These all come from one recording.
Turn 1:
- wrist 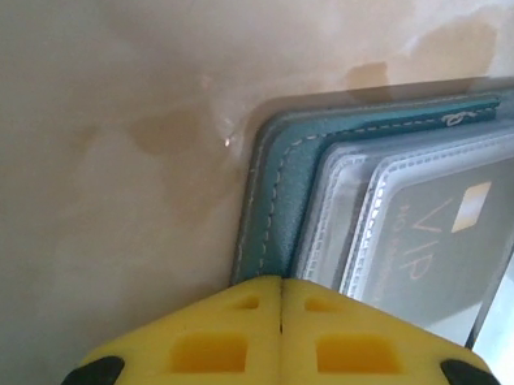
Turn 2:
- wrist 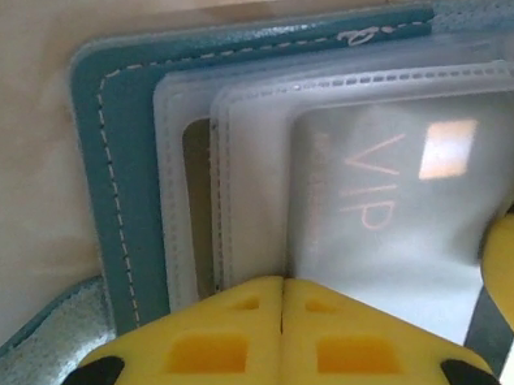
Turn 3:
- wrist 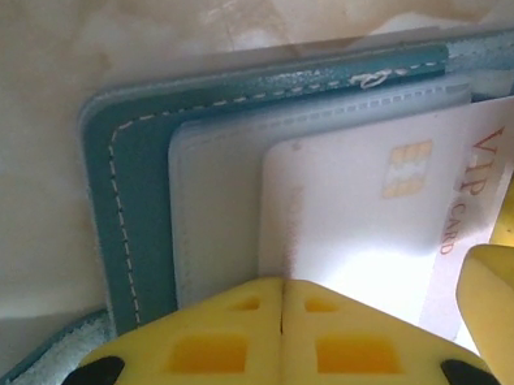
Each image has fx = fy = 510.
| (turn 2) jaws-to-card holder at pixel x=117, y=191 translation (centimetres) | 2 left, 3 up, 1 back |
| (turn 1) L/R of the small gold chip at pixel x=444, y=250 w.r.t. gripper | right |
